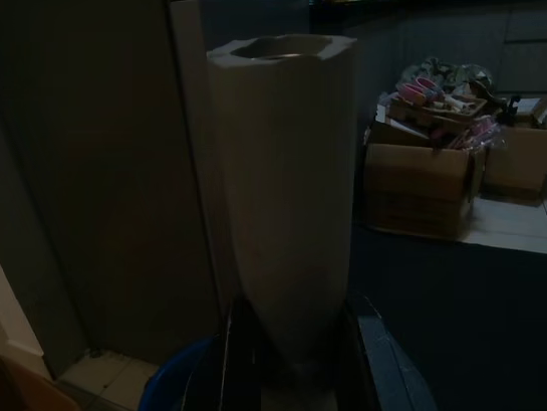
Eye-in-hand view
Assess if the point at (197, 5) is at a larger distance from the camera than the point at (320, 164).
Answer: Yes.
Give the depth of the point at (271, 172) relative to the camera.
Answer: 0.067 m.
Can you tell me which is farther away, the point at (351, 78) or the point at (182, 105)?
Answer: The point at (182, 105) is farther.
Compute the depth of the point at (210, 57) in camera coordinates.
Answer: Roughly 0.067 m.
